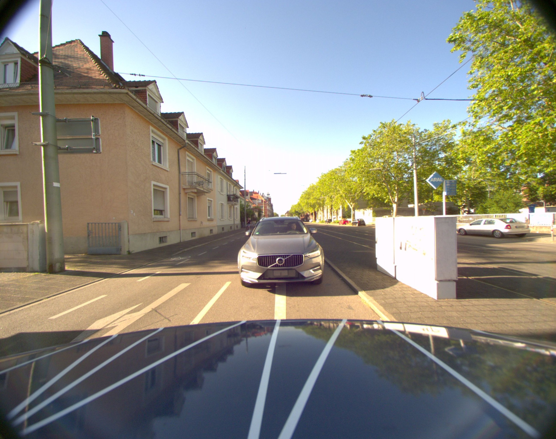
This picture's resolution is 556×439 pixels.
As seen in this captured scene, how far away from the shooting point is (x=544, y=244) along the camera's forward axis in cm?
1145

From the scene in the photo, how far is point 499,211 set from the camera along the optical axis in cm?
2109

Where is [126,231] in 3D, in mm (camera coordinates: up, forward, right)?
(-454, 9271, -7235)

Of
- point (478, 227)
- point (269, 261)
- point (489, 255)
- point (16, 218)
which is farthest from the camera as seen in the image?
point (478, 227)

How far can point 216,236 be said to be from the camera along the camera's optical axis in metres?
19.8

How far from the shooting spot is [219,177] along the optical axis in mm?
23347

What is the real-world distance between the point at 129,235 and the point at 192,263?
12.7 feet

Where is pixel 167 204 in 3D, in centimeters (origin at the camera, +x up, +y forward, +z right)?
(110, 1260, -718)

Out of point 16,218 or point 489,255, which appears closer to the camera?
point 489,255

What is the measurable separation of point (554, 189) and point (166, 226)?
61.8 meters

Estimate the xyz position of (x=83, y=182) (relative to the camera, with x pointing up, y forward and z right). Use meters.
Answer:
(1.87, 9.21, -9.24)

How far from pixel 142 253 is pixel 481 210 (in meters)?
36.4

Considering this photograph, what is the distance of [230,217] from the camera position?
29062 mm

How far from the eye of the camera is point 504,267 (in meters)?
5.65

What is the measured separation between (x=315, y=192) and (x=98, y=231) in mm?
69410

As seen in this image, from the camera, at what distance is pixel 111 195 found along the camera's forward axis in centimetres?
921

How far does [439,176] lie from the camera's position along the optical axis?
23.6 meters

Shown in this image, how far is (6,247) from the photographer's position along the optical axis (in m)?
5.80

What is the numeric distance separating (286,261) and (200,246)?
10.4 metres

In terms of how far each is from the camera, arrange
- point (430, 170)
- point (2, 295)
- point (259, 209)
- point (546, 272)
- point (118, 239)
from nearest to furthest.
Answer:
1. point (2, 295)
2. point (546, 272)
3. point (118, 239)
4. point (430, 170)
5. point (259, 209)

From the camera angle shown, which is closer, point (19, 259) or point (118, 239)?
point (19, 259)

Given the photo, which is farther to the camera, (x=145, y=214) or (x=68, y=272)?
(x=145, y=214)

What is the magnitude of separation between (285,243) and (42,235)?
7407 millimetres
